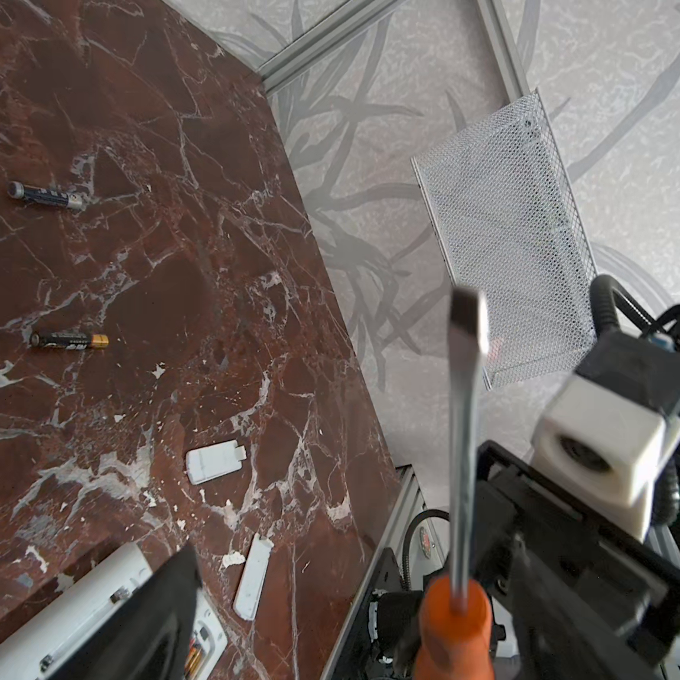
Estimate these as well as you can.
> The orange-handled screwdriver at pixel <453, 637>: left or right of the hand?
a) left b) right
b
